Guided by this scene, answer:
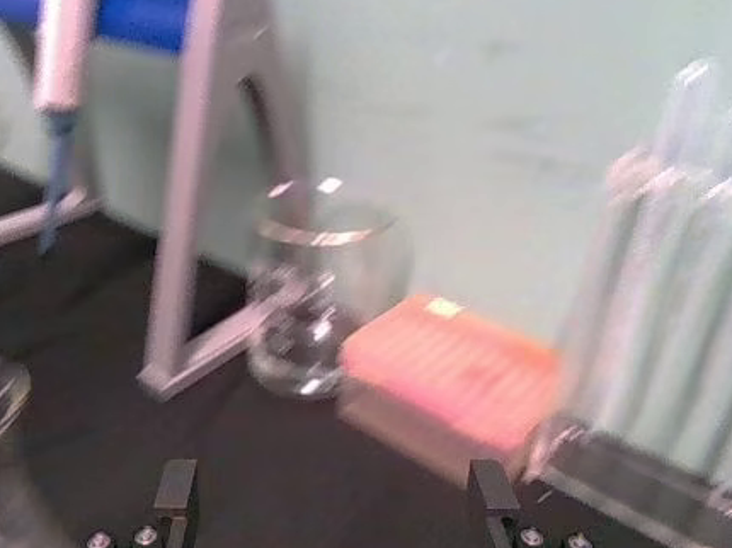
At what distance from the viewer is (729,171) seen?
33.9 cm

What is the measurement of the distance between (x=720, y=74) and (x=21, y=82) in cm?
65.0

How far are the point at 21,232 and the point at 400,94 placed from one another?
0.39 metres

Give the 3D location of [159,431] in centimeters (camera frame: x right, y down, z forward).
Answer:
(-12.4, 9.5, 39.3)

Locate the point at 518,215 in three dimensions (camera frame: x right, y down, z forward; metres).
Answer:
(0.091, -0.036, 0.415)

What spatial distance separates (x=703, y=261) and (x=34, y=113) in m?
0.64

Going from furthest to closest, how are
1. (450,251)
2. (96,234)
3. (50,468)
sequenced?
1. (96,234)
2. (450,251)
3. (50,468)

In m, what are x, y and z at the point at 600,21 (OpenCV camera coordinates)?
(0.118, -0.128, 0.349)

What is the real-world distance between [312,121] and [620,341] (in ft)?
0.82

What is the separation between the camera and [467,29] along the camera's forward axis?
0.39 meters

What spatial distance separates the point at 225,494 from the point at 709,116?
31.0 cm

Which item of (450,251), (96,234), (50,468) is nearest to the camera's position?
(50,468)

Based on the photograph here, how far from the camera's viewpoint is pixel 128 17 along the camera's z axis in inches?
15.68

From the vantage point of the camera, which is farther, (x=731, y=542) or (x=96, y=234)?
(x=96, y=234)

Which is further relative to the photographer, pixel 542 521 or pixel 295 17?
pixel 295 17

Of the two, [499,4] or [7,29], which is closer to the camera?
[499,4]

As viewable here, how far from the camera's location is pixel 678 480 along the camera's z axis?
0.40 metres

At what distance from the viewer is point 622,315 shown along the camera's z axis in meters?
0.39

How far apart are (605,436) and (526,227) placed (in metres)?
0.14

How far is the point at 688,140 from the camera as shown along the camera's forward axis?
0.34 m

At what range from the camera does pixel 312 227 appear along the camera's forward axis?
0.45 m

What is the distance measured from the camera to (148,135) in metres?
0.59

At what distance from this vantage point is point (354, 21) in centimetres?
43.0
